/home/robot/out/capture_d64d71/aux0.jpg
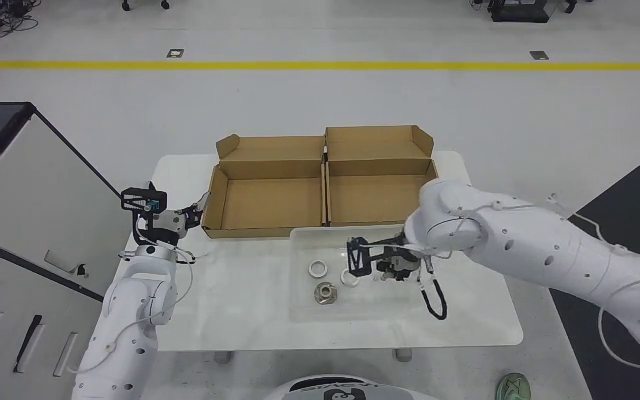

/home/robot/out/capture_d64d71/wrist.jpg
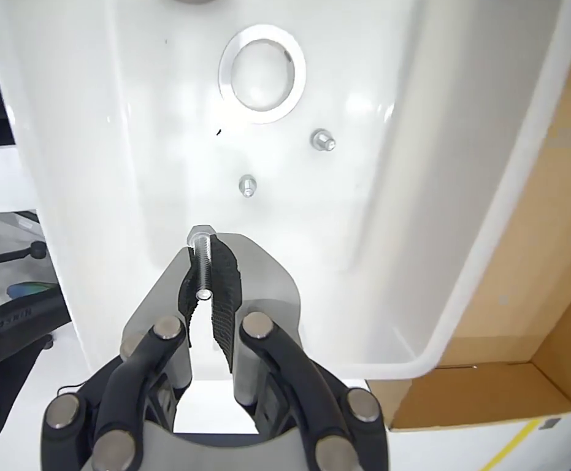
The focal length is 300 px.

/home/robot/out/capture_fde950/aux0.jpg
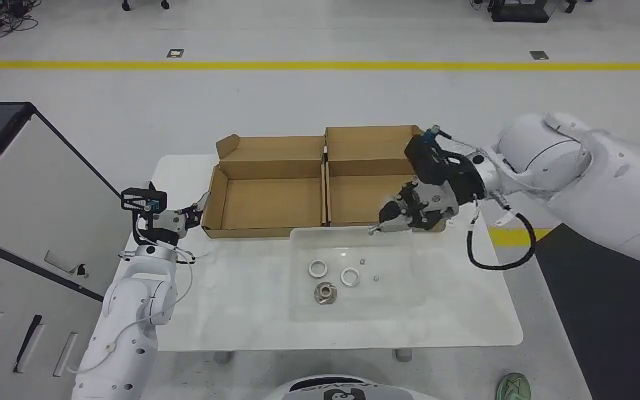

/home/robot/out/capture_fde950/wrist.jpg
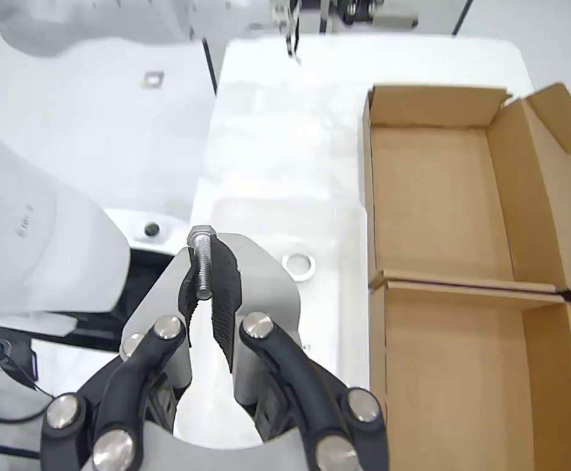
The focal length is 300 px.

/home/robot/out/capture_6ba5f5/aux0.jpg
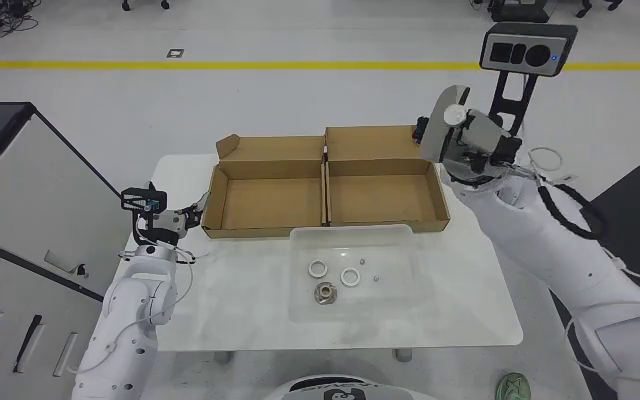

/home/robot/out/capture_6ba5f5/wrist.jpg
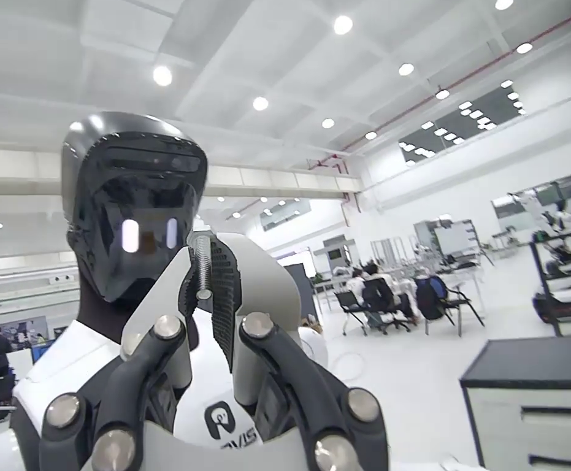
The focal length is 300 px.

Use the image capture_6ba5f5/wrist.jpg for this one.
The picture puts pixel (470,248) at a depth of 515 centimeters.
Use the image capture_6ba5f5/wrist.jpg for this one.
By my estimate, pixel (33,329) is 408 centimeters from the camera.
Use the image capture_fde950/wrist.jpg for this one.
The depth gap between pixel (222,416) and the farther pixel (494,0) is 136 centimeters.
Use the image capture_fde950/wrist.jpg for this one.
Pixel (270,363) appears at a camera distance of 8 centimeters.
